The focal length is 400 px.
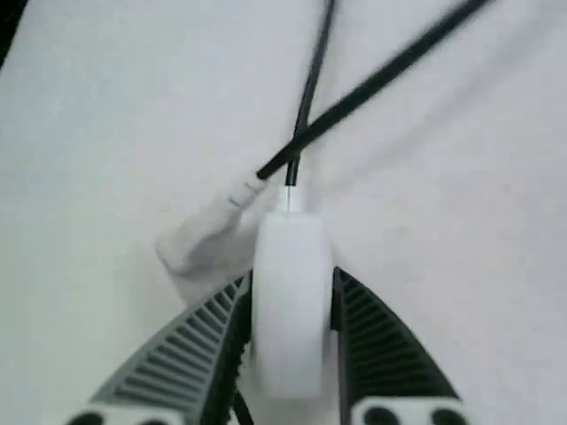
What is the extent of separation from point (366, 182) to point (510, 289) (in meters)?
0.052

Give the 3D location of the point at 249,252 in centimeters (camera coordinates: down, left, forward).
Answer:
(1.5, 1.3, 15.2)

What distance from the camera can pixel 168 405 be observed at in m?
0.078

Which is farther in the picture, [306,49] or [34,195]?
[34,195]

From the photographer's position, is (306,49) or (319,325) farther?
(306,49)

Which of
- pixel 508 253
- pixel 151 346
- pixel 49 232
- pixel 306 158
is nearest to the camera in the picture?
pixel 151 346

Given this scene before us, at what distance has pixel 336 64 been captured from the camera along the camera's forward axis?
130 mm

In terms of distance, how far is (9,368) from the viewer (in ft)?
0.703

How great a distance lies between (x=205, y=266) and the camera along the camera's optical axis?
161mm

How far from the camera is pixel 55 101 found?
187mm

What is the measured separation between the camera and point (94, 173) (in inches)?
7.15

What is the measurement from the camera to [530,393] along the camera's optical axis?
0.116 m

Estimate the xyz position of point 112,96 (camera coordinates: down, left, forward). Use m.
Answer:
(-0.051, 0.073, 0.173)

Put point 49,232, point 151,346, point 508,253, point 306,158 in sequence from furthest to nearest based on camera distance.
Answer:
point 49,232 → point 306,158 → point 508,253 → point 151,346

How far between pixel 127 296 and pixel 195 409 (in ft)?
0.370

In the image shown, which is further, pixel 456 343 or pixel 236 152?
pixel 236 152

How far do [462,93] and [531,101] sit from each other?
1.8 centimetres

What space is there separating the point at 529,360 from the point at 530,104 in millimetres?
73

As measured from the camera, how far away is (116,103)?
173 mm

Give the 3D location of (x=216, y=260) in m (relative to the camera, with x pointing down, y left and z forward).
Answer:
(0.018, 0.026, 0.159)

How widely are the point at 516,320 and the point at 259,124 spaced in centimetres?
10.4

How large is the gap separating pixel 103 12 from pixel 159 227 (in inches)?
3.74

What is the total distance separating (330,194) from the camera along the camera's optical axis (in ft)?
0.448
